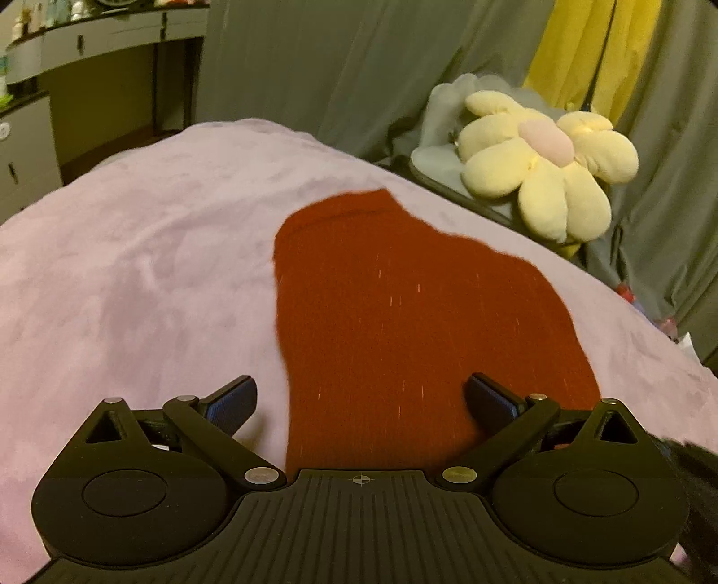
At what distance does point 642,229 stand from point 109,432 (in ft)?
4.206

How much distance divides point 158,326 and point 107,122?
1700mm

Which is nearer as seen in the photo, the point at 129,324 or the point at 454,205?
the point at 129,324

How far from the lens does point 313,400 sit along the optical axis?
0.151 metres

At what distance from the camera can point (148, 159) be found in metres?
0.363

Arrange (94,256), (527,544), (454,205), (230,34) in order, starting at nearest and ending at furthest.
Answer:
(527,544) → (94,256) → (454,205) → (230,34)

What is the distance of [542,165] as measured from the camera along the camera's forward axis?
0.649 meters

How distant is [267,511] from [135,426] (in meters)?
0.047

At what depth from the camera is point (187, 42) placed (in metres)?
1.098

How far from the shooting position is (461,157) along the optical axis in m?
0.814

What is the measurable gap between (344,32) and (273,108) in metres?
0.429

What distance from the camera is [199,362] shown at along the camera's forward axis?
0.209 m

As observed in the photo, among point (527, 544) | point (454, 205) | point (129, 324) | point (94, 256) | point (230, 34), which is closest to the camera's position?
point (527, 544)

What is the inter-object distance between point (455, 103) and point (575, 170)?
1.220ft

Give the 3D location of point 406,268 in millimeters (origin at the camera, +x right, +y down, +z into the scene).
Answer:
(30, -17, 214)

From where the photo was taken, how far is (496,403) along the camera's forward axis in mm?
115

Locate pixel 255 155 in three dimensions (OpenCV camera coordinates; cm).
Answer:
(-14.5, -19.3, 41.6)

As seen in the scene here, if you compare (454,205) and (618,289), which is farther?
(618,289)

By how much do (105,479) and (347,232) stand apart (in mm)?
207

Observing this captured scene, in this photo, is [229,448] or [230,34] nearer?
[229,448]

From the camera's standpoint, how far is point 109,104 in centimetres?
108.0

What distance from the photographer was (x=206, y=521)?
4.5 cm

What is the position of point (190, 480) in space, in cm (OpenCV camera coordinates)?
(-3.5, 3.8, 5.4)
